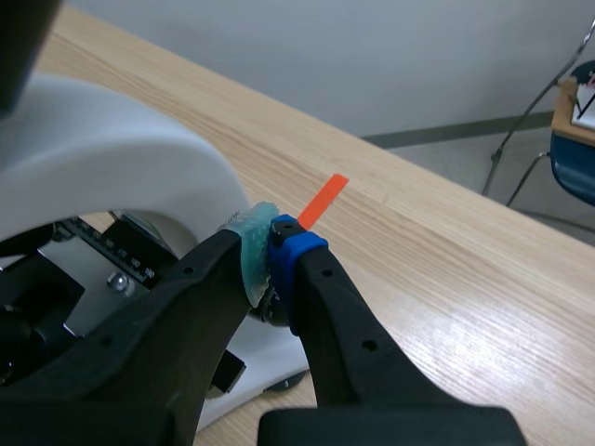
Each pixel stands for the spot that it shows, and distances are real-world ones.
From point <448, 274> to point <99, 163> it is 348 mm.
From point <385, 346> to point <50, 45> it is 789 mm.
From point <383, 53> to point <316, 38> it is 222 mm.
